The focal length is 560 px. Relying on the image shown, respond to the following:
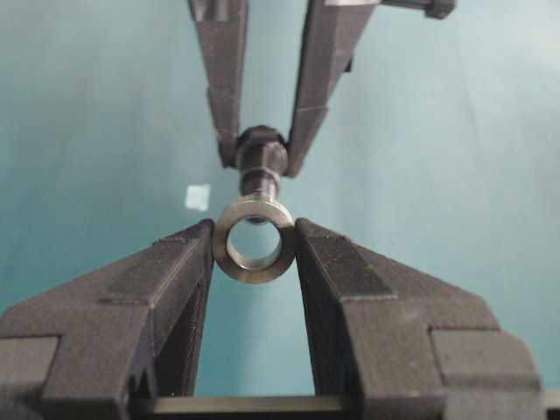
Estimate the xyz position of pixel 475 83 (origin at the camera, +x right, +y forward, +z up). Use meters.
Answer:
(0.162, 0.437, 0.097)

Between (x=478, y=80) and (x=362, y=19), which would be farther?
(x=478, y=80)

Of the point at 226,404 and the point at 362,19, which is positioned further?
the point at 362,19

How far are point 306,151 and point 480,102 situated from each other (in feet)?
0.86

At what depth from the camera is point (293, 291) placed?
0.29 m

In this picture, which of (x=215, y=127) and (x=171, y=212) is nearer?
(x=215, y=127)

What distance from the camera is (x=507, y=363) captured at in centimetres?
7.0

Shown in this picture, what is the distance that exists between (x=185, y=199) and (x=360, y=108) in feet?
0.49

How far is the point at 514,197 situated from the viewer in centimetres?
37.1

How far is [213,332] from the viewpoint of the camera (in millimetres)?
267

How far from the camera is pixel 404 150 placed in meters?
0.37

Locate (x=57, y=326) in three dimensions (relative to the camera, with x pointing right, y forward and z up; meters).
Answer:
(-0.030, 0.078, -0.017)

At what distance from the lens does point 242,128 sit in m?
0.35

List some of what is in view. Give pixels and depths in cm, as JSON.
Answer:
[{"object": "shaft", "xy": [260, 157], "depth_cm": 19.8}, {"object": "tiny pale chip", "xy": [199, 197], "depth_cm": 31.1}, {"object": "washer", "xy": [255, 274], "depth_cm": 16.3}]

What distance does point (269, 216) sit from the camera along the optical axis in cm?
16.1

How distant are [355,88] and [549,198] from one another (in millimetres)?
153

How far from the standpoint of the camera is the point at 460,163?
378 mm

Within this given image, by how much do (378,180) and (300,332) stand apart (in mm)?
120
